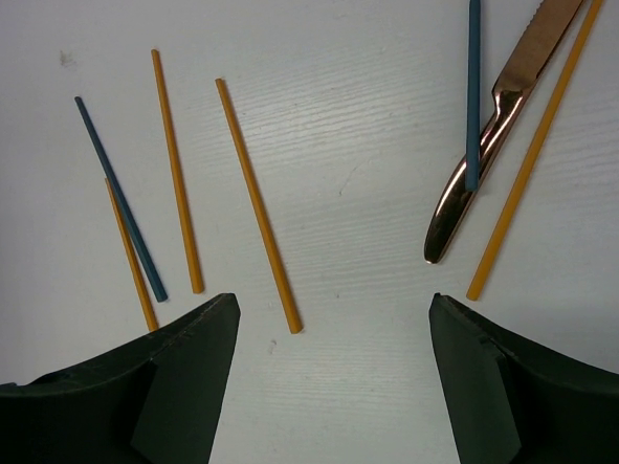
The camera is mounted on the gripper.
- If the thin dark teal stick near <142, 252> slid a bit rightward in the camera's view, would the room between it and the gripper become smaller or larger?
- Smaller
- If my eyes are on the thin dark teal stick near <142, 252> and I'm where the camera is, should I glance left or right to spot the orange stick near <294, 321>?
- Right
